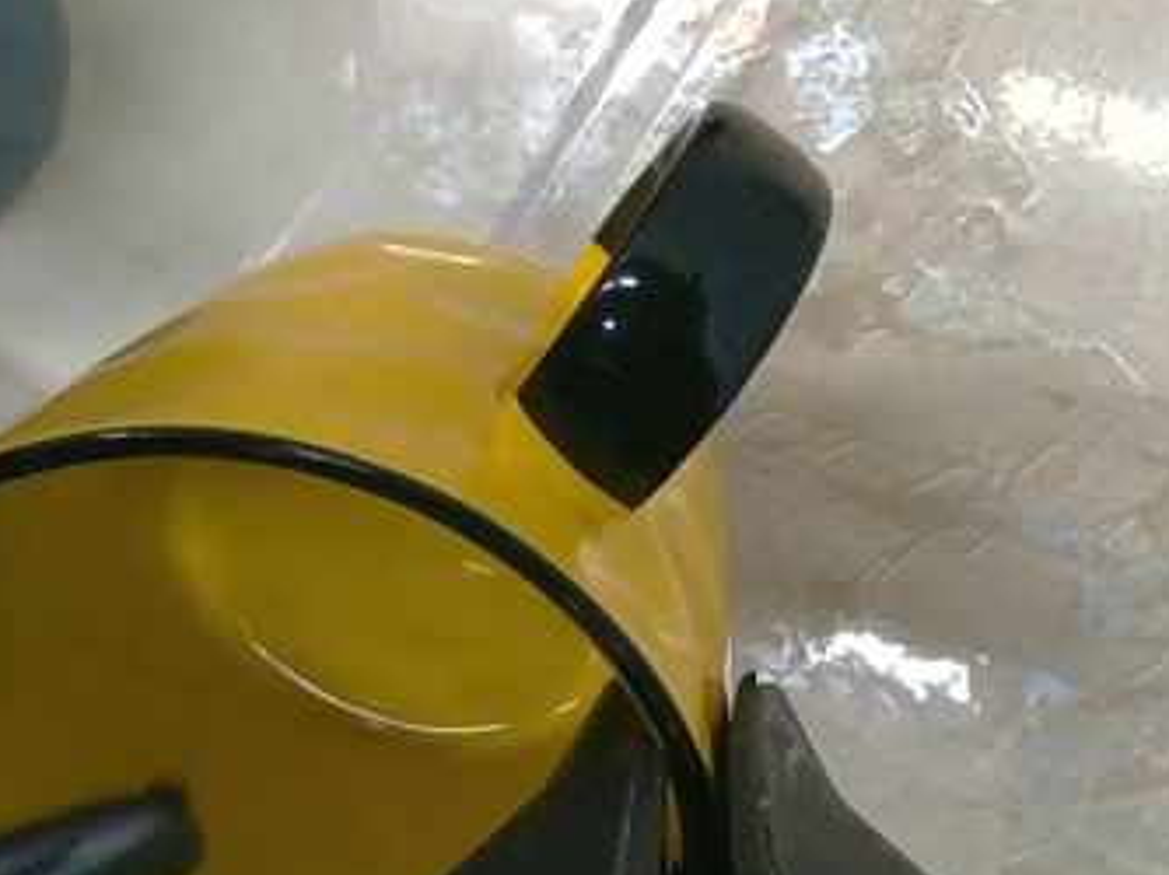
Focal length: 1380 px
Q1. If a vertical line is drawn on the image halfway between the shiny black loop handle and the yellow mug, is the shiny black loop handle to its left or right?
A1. right

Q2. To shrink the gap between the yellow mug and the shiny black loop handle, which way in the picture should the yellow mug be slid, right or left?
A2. right

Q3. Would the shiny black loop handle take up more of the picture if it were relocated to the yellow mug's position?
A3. no

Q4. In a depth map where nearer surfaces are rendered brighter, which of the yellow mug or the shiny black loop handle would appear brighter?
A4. the shiny black loop handle

